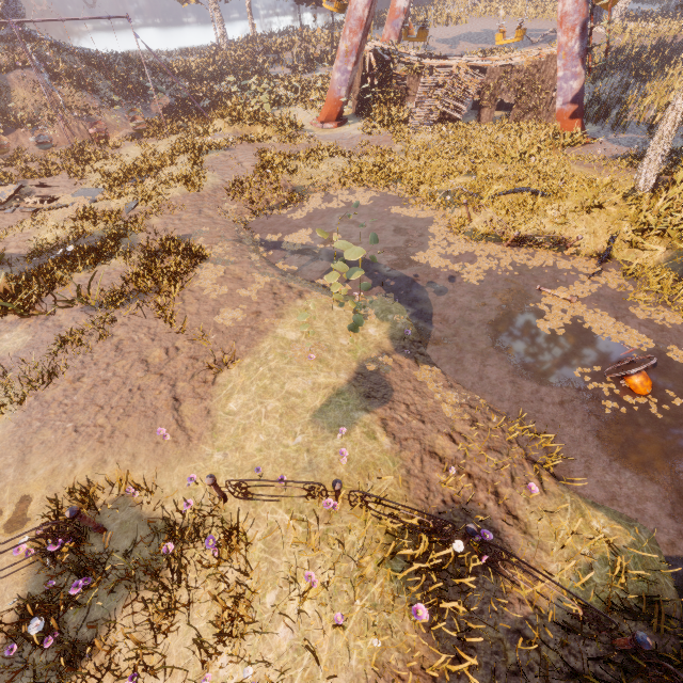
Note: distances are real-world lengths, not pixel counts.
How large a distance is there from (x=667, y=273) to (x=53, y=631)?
1718cm

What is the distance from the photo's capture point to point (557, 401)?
25.6ft

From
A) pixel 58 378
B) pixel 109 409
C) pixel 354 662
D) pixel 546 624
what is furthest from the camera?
pixel 58 378

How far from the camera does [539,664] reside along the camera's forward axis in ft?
13.7

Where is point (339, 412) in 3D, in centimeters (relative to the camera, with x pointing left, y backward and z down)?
(3, -724, 151)

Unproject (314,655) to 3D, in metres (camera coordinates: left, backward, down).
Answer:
(0.32, -4.00, 3.68)

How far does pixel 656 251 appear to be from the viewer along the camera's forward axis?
11156 mm

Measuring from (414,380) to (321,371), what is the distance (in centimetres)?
224

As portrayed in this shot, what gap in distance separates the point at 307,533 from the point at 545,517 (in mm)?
4102

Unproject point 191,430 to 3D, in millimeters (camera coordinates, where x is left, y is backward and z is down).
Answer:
(3070, -6992, 1825)

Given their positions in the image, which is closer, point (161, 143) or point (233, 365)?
point (233, 365)

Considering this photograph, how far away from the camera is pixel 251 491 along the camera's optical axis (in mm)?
6035

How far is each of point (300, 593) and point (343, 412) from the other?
327 centimetres

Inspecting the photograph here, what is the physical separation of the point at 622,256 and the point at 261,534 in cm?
1411

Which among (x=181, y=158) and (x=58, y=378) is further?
(x=181, y=158)

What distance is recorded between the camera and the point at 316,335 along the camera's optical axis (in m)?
9.06

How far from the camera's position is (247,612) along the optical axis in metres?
4.60

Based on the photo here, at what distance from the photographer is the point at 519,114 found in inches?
848

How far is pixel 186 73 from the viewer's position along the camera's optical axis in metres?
34.9

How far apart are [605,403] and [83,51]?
4508 cm

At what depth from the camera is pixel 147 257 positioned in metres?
11.3

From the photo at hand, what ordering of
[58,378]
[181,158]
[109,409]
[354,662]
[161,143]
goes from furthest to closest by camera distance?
1. [161,143]
2. [181,158]
3. [58,378]
4. [109,409]
5. [354,662]

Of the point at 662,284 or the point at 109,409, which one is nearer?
the point at 109,409
